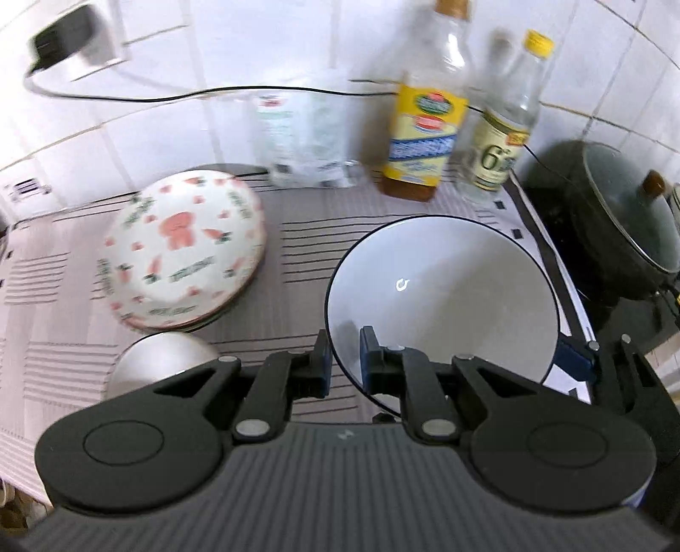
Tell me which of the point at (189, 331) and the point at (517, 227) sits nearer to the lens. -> the point at (189, 331)
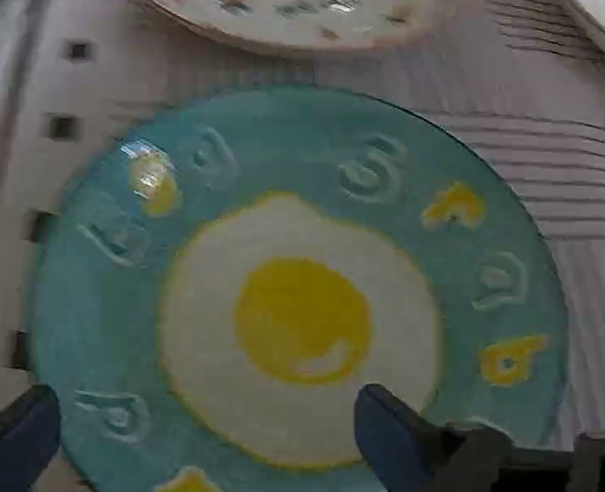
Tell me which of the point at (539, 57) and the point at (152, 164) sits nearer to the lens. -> the point at (152, 164)
